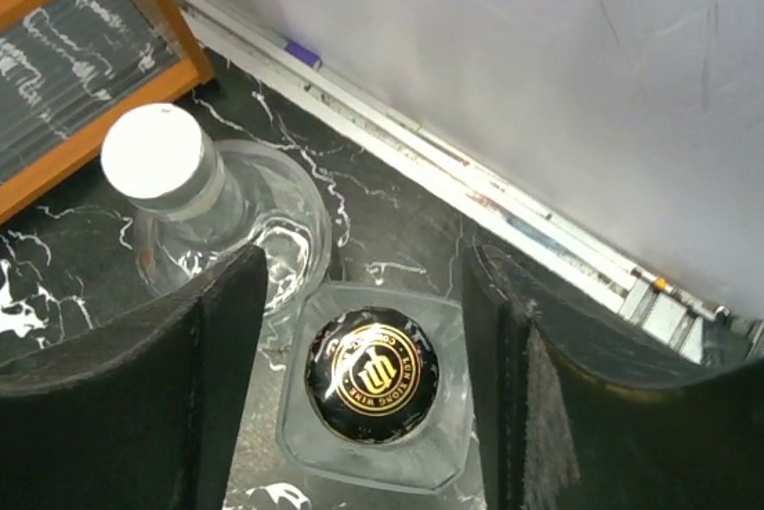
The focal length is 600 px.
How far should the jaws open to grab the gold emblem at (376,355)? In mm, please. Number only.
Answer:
18
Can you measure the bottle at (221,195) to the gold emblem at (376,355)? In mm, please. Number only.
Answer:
112
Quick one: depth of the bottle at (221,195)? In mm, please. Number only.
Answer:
214
